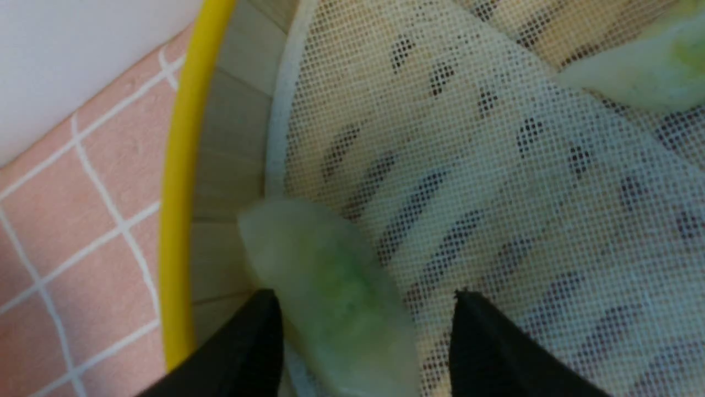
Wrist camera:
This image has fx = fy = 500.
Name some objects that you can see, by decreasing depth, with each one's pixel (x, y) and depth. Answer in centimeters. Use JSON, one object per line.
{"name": "white object", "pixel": [55, 56], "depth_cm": 17.4}
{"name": "white mesh liner", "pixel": [444, 130], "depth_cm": 13.1}
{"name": "pale green vegetable", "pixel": [348, 320], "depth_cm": 12.7}
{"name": "pale green vegetable", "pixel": [663, 69], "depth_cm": 11.5}

